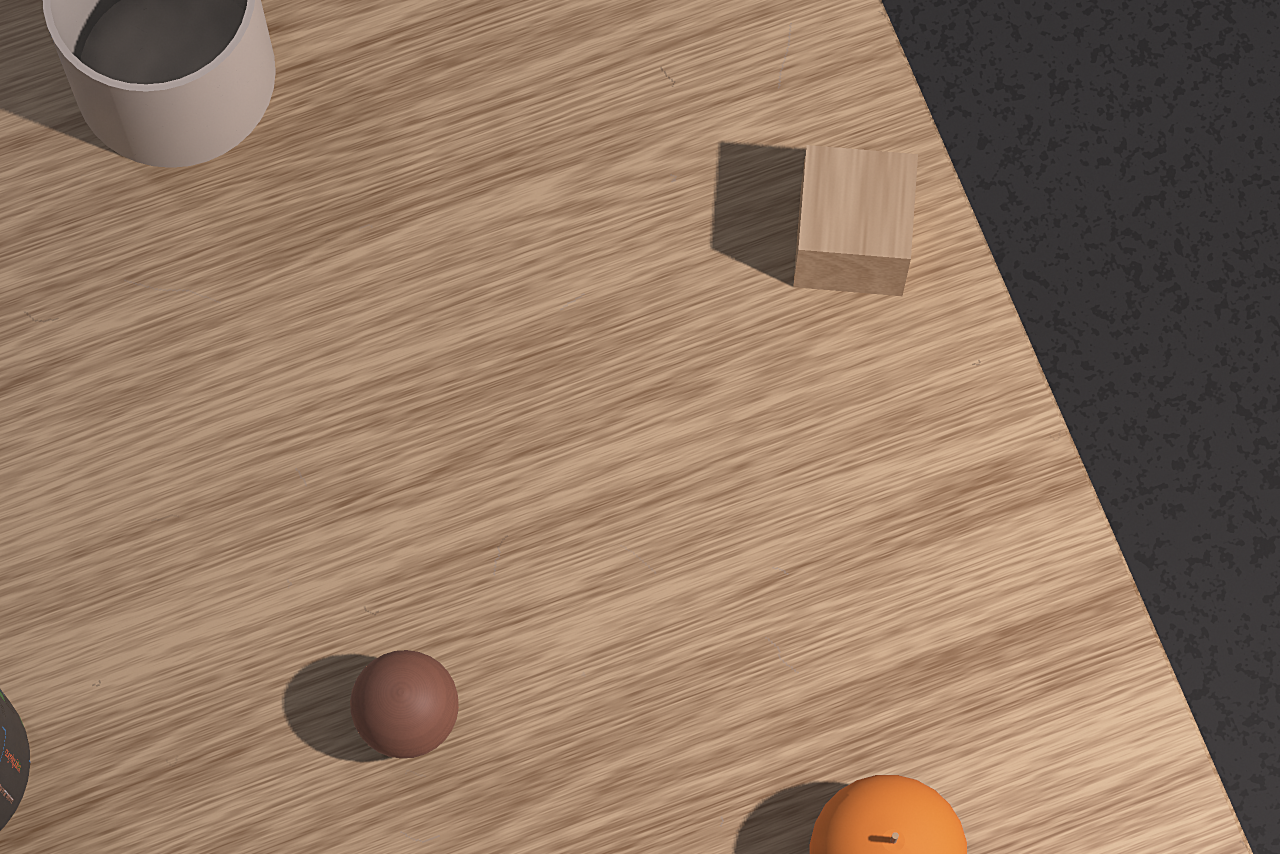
I want to know how far the surface at (350,237) is from the camera. Answer in a sentence. Answer: The camera's distance to the surface at (350,237) comes out to 1.45 m.
The ball at (404,704) is how far from the camera? Answer in a sentence. Answer: The range from the camera to the ball at (404,704) is 1.35 m.
Depth estimate for the cube at (855,220), please. Answer in a sentence. Answer: In this image, the depth of the cube at (855,220) is roughly 1.41 m.
What's farther from the viewpoint: the surface at (923,763) or the surface at (1081,444)? Answer in a sentence. Answer: Out of the surface at (923,763) and the surface at (1081,444), the one further from the camera is the surface at (1081,444).
